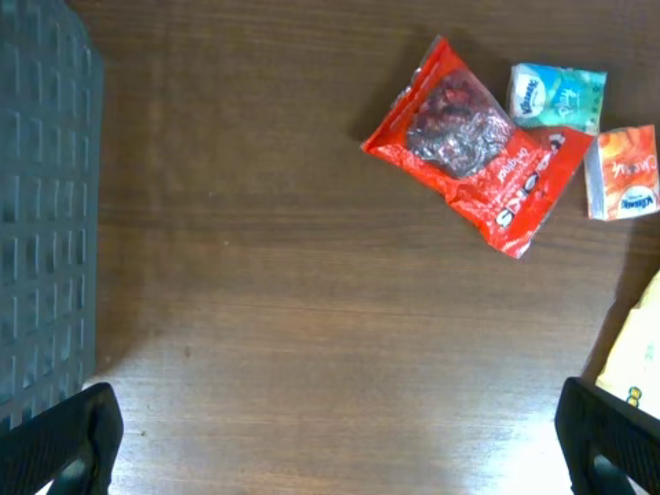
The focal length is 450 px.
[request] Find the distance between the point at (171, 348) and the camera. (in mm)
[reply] Around 417 mm.
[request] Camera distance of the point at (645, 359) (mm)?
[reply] Around 404 mm.
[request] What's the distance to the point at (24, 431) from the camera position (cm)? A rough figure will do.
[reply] Around 7 cm.
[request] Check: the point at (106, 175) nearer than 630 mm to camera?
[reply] Yes.
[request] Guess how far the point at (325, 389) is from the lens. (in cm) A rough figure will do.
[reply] Around 42 cm.
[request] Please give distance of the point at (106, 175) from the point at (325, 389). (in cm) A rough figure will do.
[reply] Around 28 cm.
